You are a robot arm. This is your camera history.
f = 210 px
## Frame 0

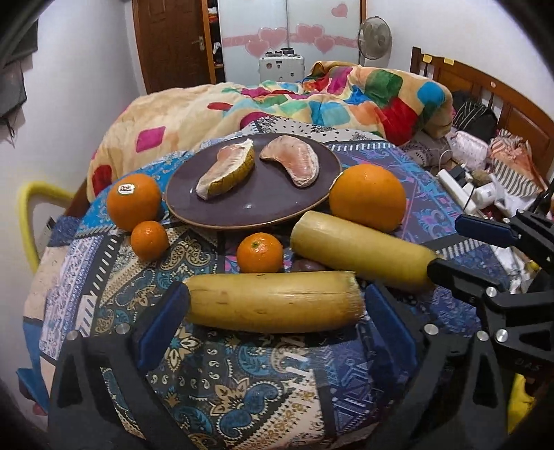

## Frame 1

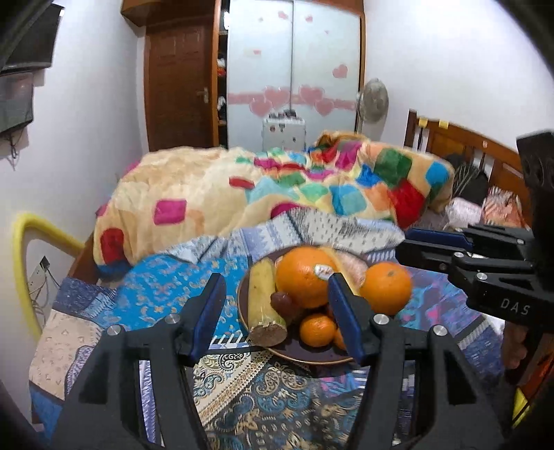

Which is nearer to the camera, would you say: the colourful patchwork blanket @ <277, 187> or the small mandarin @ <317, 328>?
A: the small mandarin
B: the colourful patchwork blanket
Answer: A
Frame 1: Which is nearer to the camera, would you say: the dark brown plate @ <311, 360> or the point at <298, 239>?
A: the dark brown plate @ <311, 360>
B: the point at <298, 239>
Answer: A
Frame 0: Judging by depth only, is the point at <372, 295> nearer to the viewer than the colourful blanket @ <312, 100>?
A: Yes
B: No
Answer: A
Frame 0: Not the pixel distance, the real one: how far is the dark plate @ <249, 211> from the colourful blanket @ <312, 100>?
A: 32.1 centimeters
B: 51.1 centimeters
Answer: B
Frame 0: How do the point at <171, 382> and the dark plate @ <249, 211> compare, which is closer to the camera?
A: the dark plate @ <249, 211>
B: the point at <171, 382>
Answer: B
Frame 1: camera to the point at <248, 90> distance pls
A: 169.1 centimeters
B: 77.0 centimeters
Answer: A
